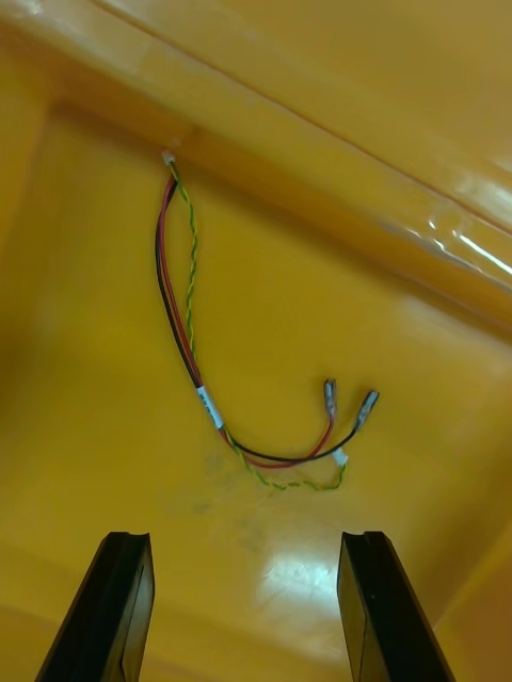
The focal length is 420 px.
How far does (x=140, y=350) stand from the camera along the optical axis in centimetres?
20.4

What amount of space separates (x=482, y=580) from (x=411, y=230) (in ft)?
0.720

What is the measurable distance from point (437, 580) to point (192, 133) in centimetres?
26.7

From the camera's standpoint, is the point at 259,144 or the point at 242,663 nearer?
the point at 259,144

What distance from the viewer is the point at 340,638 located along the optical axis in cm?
25.2

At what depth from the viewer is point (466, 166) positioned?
0.126 m

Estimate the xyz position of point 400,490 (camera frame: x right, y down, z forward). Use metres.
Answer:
(0.083, 0.082, 0.227)

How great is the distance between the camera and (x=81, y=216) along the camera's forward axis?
188 millimetres

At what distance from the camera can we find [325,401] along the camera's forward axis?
0.212 metres

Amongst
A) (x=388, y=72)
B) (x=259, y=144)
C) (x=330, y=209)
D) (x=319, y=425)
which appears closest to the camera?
(x=259, y=144)

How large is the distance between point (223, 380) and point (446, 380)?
0.113 metres

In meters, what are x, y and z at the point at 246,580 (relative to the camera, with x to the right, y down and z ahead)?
(0.000, 0.137, 0.239)

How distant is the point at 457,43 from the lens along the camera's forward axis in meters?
0.175

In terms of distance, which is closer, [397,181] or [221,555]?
[397,181]

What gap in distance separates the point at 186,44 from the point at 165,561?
0.239 metres

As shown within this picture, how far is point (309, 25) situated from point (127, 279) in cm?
13.3

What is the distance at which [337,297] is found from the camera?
7.89 inches

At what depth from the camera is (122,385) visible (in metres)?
0.208

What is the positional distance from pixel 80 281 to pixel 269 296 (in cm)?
8.8

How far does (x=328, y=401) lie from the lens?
21.1cm

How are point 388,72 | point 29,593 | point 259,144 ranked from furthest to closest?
point 29,593 > point 388,72 > point 259,144

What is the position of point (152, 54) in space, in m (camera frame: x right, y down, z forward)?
(-0.027, -0.080, 0.116)
